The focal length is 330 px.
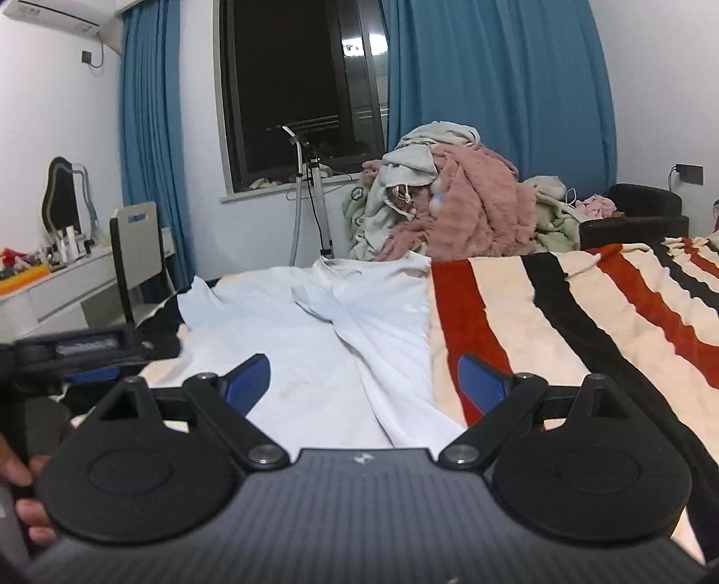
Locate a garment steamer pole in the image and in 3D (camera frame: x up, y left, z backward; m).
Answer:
[315,197], at (0.375, 0.231, -1.487)

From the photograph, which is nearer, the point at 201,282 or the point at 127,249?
the point at 201,282

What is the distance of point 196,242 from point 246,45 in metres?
1.329

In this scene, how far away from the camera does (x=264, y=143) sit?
186.0cm

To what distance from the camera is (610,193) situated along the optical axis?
1.548 m

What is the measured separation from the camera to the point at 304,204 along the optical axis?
164.8 cm

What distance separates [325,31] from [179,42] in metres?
0.990

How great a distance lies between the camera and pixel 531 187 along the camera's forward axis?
1.262 metres

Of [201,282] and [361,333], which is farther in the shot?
[201,282]

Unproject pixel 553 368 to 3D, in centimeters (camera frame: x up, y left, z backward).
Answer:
(-12.0, -25.3, -38.8)

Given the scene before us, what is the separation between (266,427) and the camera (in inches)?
12.94

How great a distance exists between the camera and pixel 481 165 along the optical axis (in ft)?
4.018

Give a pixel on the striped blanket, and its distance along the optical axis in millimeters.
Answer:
(584, 323), 472 millimeters

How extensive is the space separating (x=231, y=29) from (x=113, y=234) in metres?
1.546

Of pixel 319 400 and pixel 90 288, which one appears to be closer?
pixel 319 400

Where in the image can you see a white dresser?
[54,287]

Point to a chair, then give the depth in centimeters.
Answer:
[135, 251], 121.9 centimeters

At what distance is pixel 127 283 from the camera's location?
1166mm

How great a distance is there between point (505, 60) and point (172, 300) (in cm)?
195.4

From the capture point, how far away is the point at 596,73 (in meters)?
1.394

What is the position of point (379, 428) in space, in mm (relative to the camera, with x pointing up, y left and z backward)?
(-149, -14, -310)
